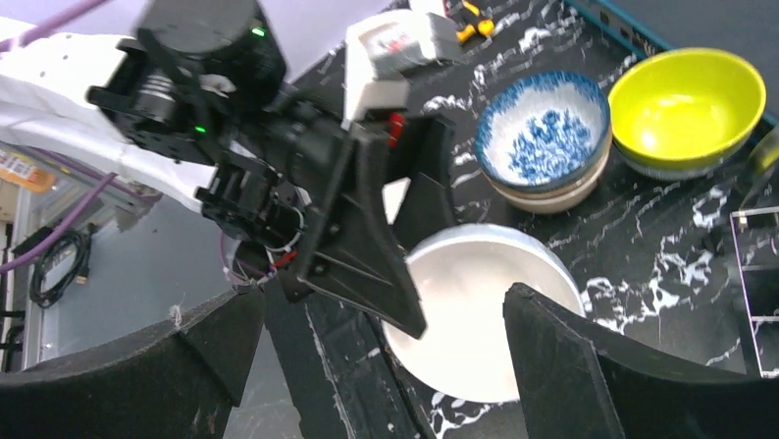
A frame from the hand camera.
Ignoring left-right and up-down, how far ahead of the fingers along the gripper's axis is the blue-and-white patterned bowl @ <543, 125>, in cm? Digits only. 27.3
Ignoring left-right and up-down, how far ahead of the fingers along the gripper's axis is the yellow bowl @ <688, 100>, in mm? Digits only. 261
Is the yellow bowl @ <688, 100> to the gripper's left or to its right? right
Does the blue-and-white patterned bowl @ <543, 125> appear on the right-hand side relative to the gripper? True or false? True.
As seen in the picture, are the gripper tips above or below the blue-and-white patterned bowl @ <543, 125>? Below.
